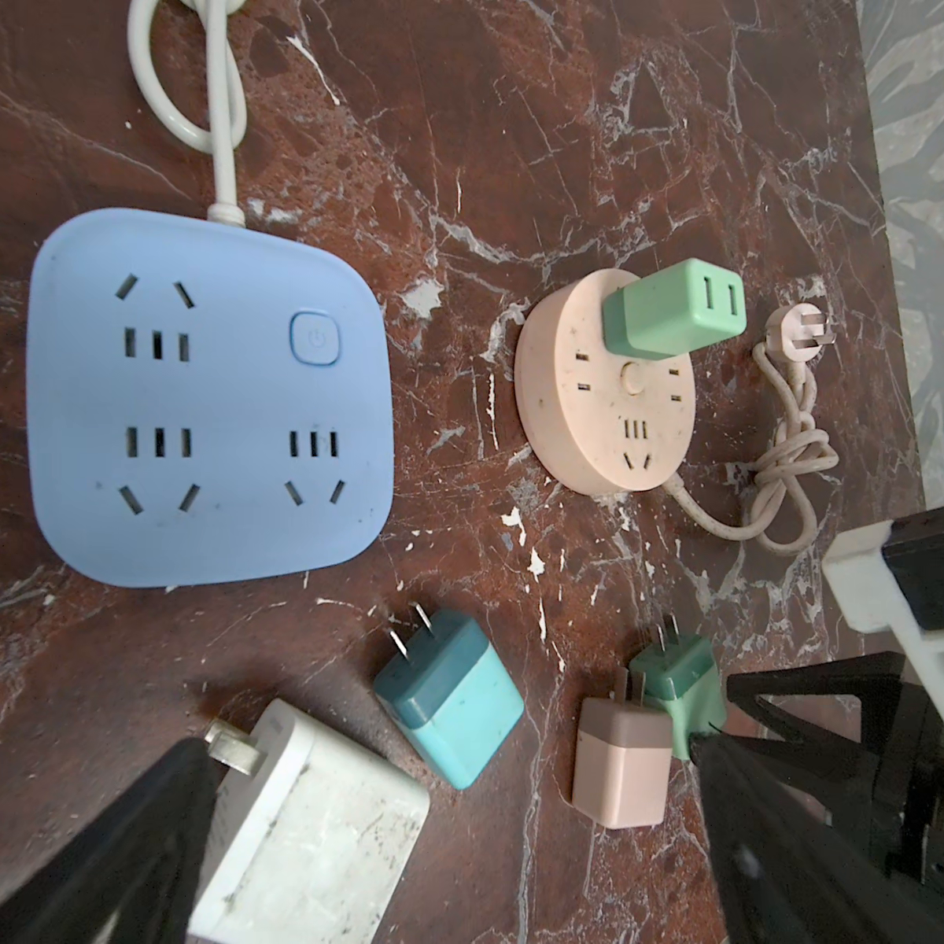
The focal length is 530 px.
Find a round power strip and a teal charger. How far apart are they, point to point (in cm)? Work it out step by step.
Round power strip: at (608, 407), depth ≈ 24.4 cm
Teal charger: at (445, 690), depth ≈ 18.7 cm
Offset across the image ≈ 12.4 cm
Depth offset = 24.4 − 18.7 = 5.7 cm
Distance = √(offset across the image² + depth offset²) = √(12.4² + 5.7²) = 13.6 cm
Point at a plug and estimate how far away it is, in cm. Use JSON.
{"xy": [319, 814], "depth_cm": 15.6}
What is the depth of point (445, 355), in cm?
23.3
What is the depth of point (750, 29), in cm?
41.5
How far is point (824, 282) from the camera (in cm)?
45.0
